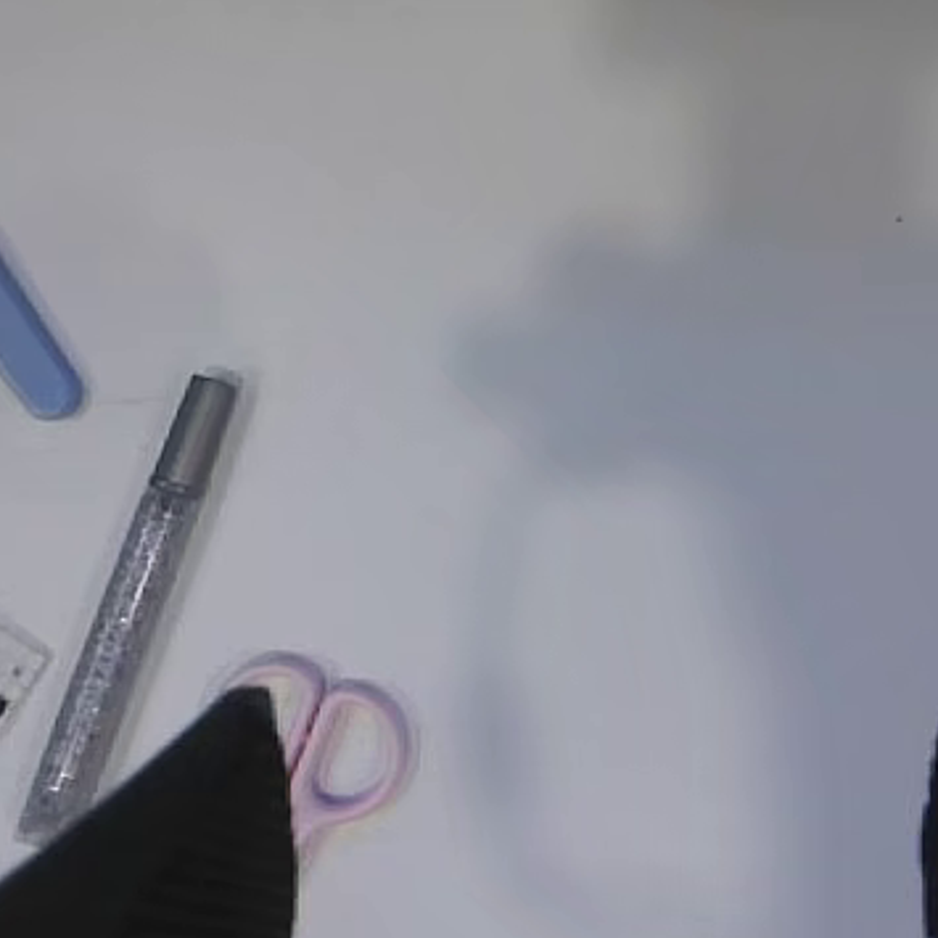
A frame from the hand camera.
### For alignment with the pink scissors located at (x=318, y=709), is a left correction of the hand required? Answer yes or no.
yes

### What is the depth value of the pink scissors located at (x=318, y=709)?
34.4 cm

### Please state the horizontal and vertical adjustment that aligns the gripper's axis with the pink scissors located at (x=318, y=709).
left 7.2 cm / down 13.3 cm

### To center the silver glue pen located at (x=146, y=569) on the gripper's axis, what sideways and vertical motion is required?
left 11.7 cm / down 10.0 cm

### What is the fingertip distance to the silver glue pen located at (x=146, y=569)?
25.7 cm

